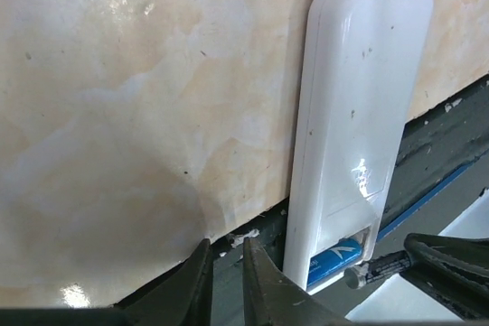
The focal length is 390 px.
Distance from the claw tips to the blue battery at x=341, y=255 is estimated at 6.9 centimetres.
